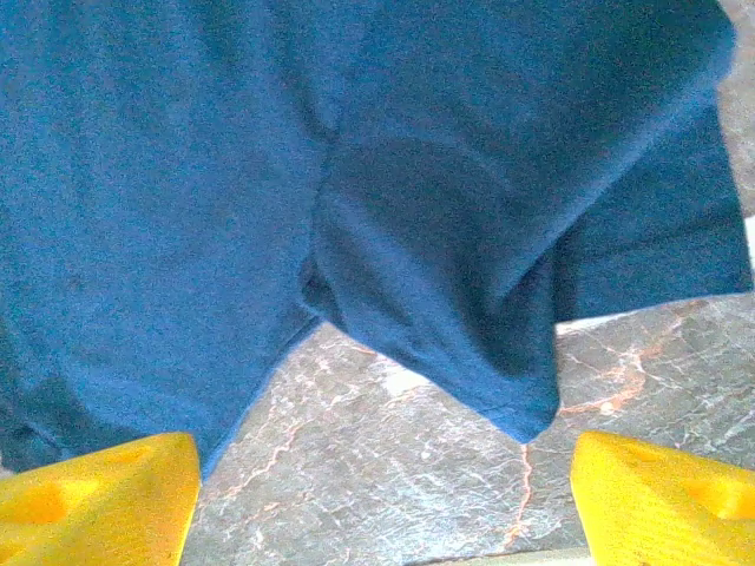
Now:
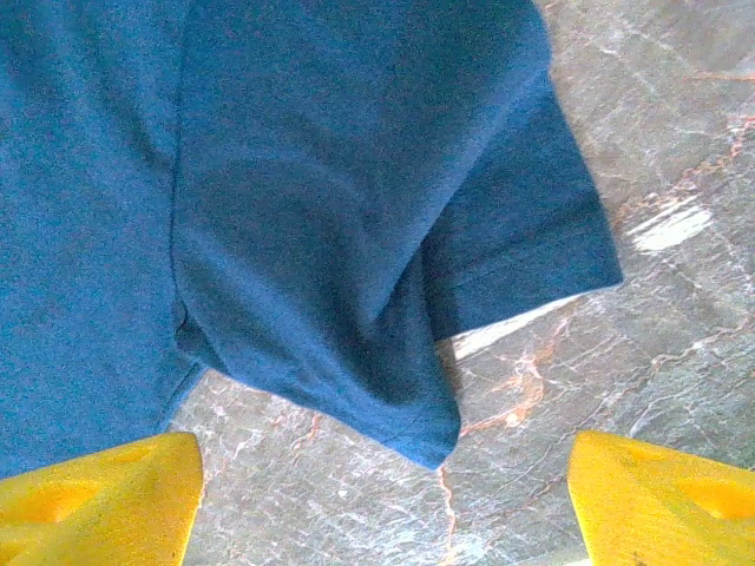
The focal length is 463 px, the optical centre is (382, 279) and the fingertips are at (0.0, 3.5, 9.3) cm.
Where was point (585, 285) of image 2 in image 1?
[708, 290]
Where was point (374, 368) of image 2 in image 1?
[493, 342]
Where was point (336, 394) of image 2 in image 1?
[447, 361]
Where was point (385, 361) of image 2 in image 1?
[504, 337]
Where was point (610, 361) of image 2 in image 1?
[717, 365]
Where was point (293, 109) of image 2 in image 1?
[454, 95]
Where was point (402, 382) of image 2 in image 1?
[517, 358]
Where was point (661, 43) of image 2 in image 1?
out of view
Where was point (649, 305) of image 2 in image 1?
out of view
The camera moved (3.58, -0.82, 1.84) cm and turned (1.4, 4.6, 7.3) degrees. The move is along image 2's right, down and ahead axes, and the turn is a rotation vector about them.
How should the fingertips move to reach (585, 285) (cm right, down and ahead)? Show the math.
Match in image 1: (708, 290)
Lens distortion: small
With the camera's turn undone = (708, 290) rotated by (-1.4, -4.6, -7.3) degrees = (655, 263)
Shift in x = 655 - 585 = 70 px
Pixels from centre = 655 - 382 = 273 px
Depth = (focal length * move right - pixels from centre * move ahead) / shift = (463 * 3.58 - 273 * 1.84) / 70 = (1657.54 - 502.32) / 70 = 1155.22 / 70 = 16.5 cm
Right of the camera = (x - centre x) * depth / focal length = (585 - 382) * 16.5 / 463 = 7.2 cm
Down from the camera = (y - centre y) * depth / focal length = (285 - 279) * 16.5 / 463 = 0.2 cm
Offset = (right, down, depth) - fingertips = (7.2, 0.2, 16.5) - (0.0, 3.5, 9.3) = (7.2, -3.3, 7.2) cm
Between the fingers? no
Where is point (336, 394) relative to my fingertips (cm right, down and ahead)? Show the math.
Match in image 1: (447, 361)
Lens distortion: small
With the camera's turn undone = (447, 361) rotated by (-1.4, -4.6, -7.3) degrees = (420, 365)
Shift in x = 420 - 336 = 84 px
Pixels from centre = 420 - 382 = 38 px
Depth = (focal length * move right - pixels from centre * move ahead) / shift = (463 * 3.58 - 38 * 1.84) / 84 = (1657.54 - 69.92) / 84 = 1587.62 / 84 = 18.9 cm
Right of the camera = (x - centre x) * depth / focal length = (336 - 382) * 18.9 / 463 = -1.9 cm
Down from the camera = (y - centre y) * depth / focal length = (394 - 279) * 18.9 / 463 = 4.7 cm
Offset = (right, down, depth) - fingertips = (-1.9, 4.7, 18.9) - (0.0, 3.5, 9.3) = (-1.9, 1.2, 9.6) cm
Between the fingers? no
